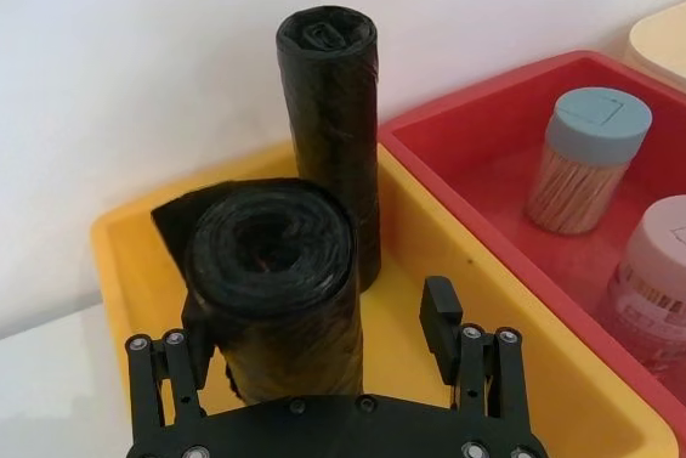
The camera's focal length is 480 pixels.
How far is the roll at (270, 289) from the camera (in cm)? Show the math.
Actual size ≈ 4.0 cm
Edge pixels: (194, 297), (357, 281)
Size in the image = √((357 - 194)² + (297 - 281)²) = 164 px
Depth = focal length · actual size / size in the image = 480 · 4.0 / 164 = 11.7 cm
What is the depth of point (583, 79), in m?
0.34
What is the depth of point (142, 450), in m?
0.11
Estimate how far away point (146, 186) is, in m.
0.29
